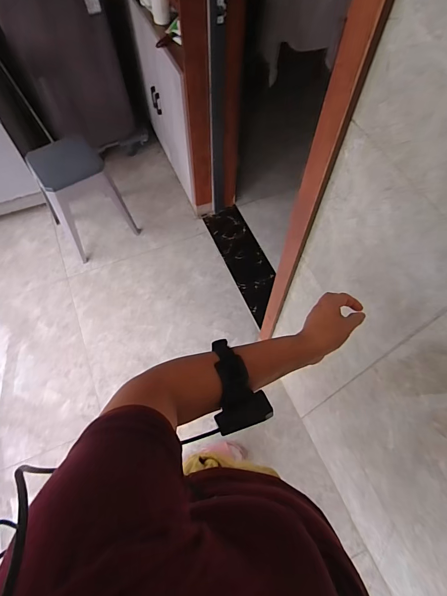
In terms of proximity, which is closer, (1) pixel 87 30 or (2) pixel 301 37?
(1) pixel 87 30

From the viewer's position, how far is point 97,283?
5.803 ft

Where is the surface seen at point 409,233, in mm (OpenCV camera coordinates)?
(295, -102, 538)

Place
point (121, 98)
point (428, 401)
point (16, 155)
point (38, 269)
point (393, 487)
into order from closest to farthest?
1. point (428, 401)
2. point (393, 487)
3. point (16, 155)
4. point (38, 269)
5. point (121, 98)

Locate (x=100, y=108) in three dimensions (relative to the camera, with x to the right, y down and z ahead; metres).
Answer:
(-0.748, -1.153, 2.072)

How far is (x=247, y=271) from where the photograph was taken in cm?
179.6

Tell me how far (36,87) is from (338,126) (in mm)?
2144

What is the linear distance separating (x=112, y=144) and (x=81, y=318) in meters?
1.20

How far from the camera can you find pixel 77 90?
2.02m

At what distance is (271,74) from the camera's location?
7.533ft

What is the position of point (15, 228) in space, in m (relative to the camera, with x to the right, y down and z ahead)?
(-1.157, -0.385, 1.891)

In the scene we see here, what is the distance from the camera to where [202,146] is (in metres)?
1.59

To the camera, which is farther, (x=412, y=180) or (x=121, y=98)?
(x=121, y=98)

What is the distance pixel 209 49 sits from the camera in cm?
125.1

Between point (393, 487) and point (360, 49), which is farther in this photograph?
point (393, 487)

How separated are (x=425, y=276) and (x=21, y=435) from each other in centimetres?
158.9

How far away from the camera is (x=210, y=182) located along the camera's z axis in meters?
1.78

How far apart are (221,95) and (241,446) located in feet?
4.77

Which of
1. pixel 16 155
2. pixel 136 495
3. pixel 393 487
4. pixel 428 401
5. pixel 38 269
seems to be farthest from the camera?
pixel 38 269

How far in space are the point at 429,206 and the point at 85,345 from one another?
4.896 feet

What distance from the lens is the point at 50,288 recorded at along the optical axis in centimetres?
171.1

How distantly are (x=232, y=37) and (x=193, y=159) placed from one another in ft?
1.65

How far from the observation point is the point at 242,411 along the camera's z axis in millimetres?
424
